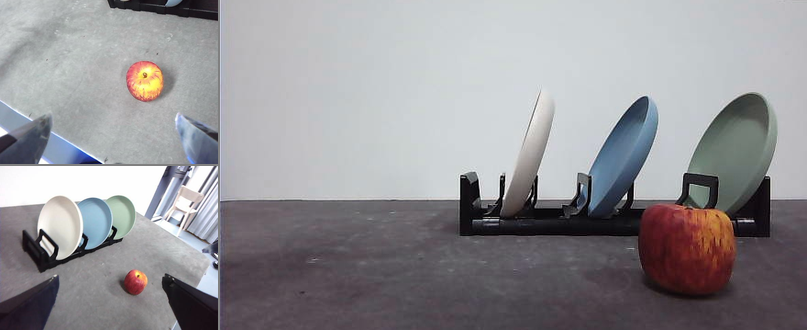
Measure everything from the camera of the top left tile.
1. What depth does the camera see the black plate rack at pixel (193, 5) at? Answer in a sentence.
Relative to the camera, the black plate rack at pixel (193, 5) sits at a depth of 42 cm.
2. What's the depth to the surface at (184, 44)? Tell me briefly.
The depth of the surface at (184, 44) is 40 cm.
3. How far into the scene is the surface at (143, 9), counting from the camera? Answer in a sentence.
From the viewpoint of this photo, the surface at (143, 9) is 48 cm away.
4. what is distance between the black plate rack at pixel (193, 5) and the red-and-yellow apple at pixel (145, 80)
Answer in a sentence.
Measured in 3D, the distance from the black plate rack at pixel (193, 5) to the red-and-yellow apple at pixel (145, 80) is 25 cm.
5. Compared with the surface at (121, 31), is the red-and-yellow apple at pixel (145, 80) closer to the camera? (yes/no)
Yes.
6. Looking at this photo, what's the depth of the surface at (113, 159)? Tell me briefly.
The depth of the surface at (113, 159) is 33 cm.
